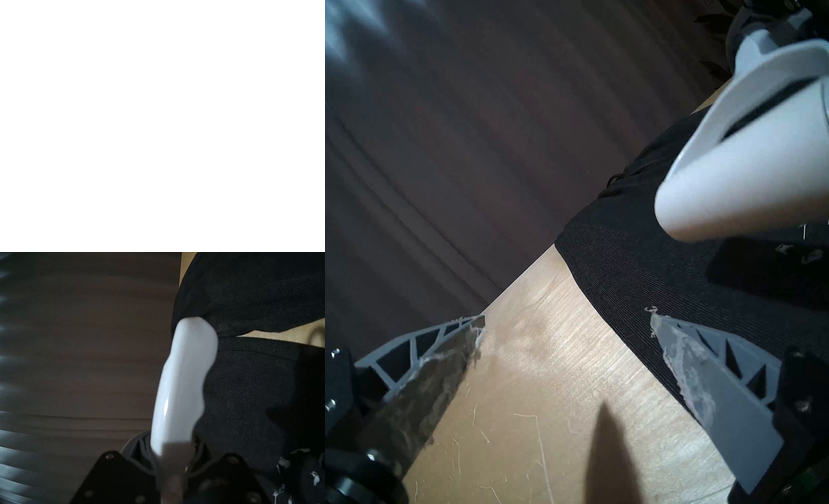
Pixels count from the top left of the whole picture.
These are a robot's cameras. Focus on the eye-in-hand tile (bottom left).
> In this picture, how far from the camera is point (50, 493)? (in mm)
I'd say 1154mm.
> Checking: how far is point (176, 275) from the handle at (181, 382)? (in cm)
About 118.0cm.
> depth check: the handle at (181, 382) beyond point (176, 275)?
no
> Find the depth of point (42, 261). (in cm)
Its depth is about 83.5cm.
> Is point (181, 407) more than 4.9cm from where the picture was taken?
yes
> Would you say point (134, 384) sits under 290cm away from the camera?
yes
